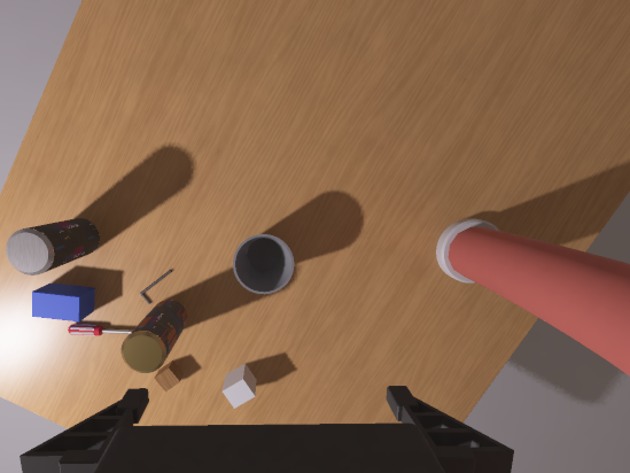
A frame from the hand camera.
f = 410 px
The gap from the gripper tips to the can located at x=154, y=336 is around 0.33 m.
Measured along the approach axis, the fingertips are short of the spot at pixel x=267, y=230 by 0.42 m.
From the fingertips, the distance to the cup comes to 0.42 m.
My fingers reach the can located at x=51, y=245 once I move 0.24 m to the left, 0.01 m up and 0.29 m forward.
Of the spot at pixel x=362, y=187 and the spot at pixel x=32, y=261, the fingertips are closer to the spot at pixel x=32, y=261.
